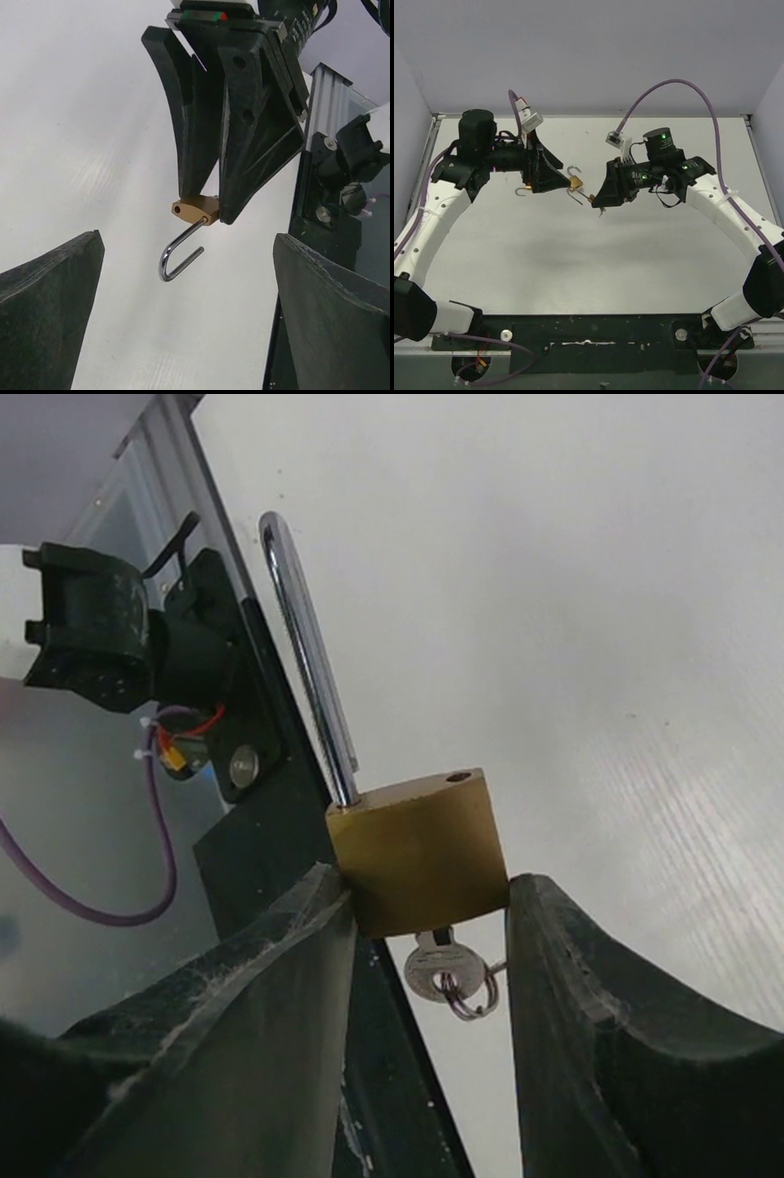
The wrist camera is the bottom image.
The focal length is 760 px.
Of pixel (765, 594) and the brass padlock @ (417, 848), the camera is closer to the brass padlock @ (417, 848).
The distance from pixel (62, 567) to the silver key @ (440, 969) is 15.6 inches.
As far as I can tell, the silver key @ (440, 969) is 6.1 inches from the camera.
As far as I can tell, pixel (541, 431) is 15.8 inches from the camera.
The straight-line distance between the brass padlock @ (417, 848) and pixel (232, 892) is 16.9 inches.
As the crow flies, pixel (562, 546) to pixel (589, 542) is 0.6 inches.
